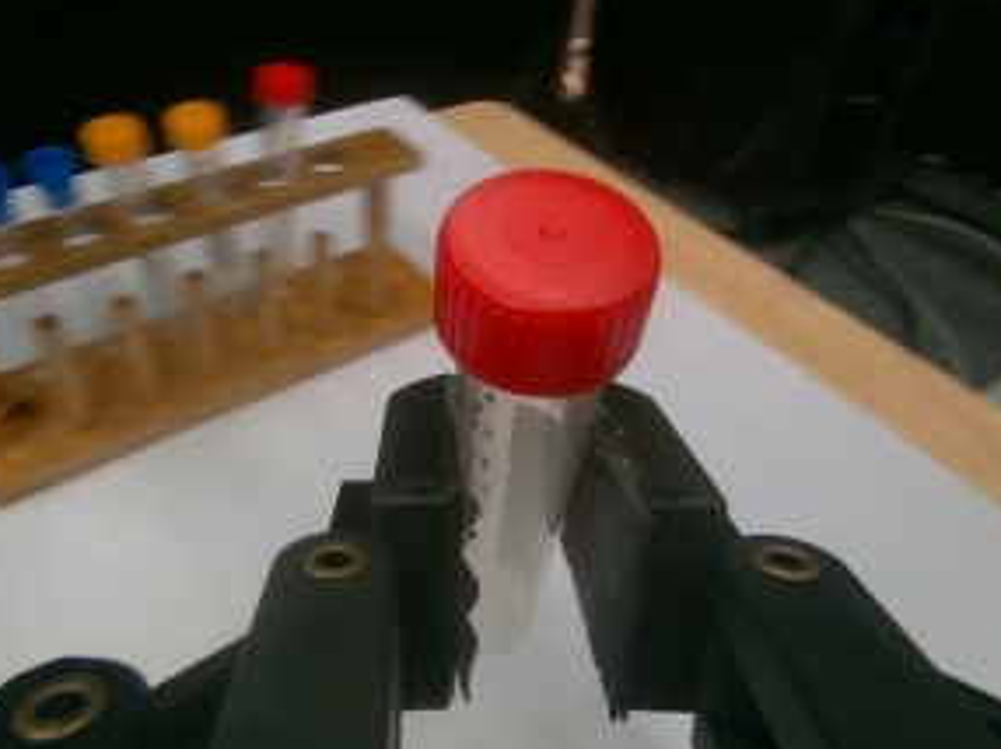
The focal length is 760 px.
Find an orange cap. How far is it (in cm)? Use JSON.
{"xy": [113, 134], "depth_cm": 29.6}
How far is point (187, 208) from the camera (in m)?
0.333
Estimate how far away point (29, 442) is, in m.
0.324
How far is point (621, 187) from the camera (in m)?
0.581
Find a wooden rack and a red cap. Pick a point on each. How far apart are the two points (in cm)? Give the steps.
Wooden rack: pixel (61, 411), depth ≈ 33.8 cm
Red cap: pixel (547, 243), depth ≈ 5.7 cm
Gap across the image ≈ 17.8 cm
Depth gap = 33.8 − 5.7 = 28.1 cm
Distance = √(gap across the image² + depth gap²) = √(17.8² + 28.1²) = 33.3 cm
